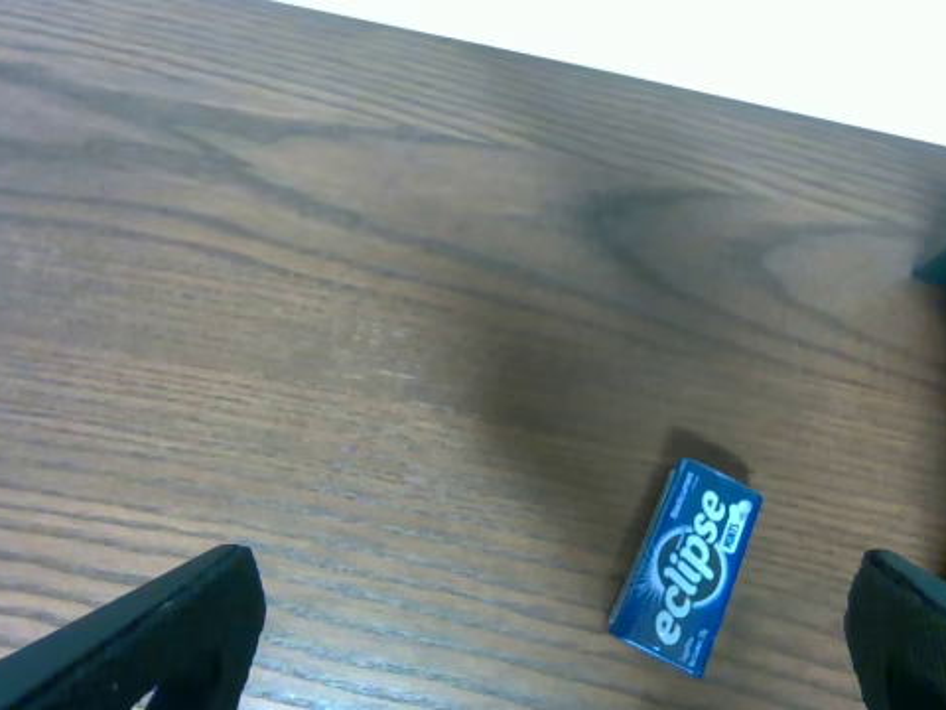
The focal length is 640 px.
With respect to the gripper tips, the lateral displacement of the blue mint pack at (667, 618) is 1.8 in to the right.
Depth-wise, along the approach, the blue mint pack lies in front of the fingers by 4.2 in.
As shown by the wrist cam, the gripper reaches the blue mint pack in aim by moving down.
